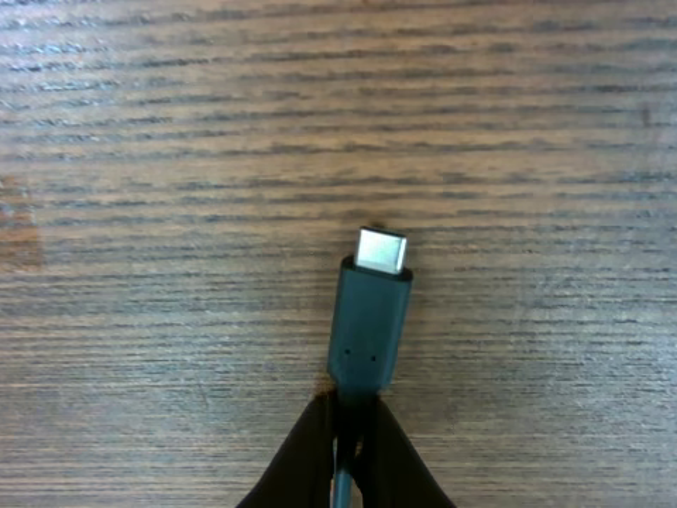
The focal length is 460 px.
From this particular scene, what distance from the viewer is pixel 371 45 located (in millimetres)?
66

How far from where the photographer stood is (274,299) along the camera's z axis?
0.084 meters

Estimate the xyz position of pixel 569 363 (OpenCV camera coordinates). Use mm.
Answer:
(44, 21, 86)

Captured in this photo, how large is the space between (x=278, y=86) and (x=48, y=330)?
0.213 ft

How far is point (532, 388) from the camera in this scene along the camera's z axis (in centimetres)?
8.9

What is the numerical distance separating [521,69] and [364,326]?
0.047m

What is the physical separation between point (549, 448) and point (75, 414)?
10.1 cm

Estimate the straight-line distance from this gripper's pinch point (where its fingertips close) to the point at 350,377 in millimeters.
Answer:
16

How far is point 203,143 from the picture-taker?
2.86 inches

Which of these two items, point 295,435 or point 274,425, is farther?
point 274,425

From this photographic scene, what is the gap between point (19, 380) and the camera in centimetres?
9.4

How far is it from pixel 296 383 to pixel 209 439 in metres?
0.025

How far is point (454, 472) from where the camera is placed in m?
0.099

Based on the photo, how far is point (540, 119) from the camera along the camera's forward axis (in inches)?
2.70

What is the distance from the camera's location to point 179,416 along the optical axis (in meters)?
0.096

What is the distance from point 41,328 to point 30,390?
0.055ft

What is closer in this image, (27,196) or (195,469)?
(27,196)

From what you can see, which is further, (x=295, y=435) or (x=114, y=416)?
(x=114, y=416)

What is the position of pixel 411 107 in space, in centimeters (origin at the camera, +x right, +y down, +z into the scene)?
(1.1, -2.2, 6.9)

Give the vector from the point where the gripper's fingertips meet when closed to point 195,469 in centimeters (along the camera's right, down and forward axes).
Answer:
(-3.4, 1.4, 0.8)

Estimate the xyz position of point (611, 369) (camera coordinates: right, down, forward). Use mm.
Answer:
(53, 22, 86)

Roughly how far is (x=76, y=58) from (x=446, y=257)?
6.6cm

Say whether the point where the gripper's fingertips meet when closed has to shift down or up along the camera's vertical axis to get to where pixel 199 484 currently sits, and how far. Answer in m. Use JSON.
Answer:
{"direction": "down", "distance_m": 0.018}

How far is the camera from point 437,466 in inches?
3.89

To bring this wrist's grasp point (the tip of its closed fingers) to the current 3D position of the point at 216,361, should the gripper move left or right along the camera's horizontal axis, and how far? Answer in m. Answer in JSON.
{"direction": "left", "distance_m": 0.026}
